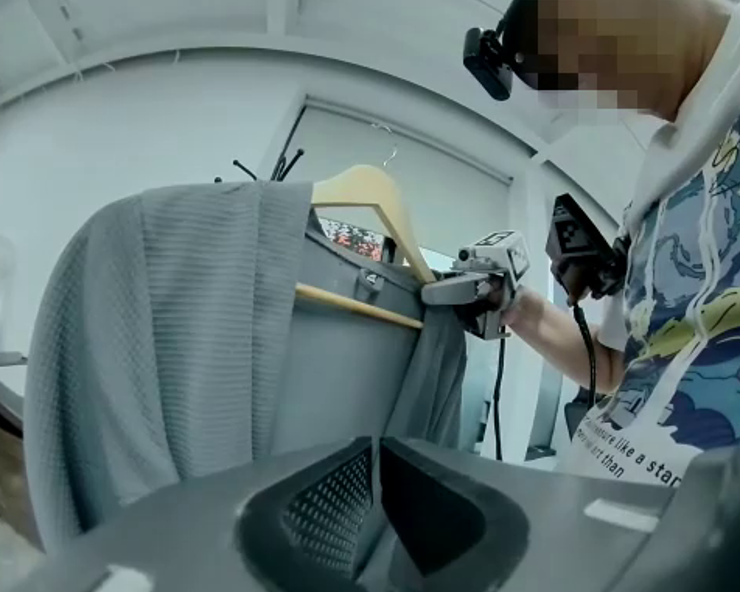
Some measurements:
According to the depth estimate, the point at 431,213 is 1.4m from the camera.
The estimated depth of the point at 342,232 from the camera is 1.3m.
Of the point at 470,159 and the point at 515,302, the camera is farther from the point at 470,159.
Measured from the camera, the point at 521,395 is 1.1m away.
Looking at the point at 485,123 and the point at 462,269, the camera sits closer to the point at 462,269.
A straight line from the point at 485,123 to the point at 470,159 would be 0.3m long.
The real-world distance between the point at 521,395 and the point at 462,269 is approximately 1.3m.
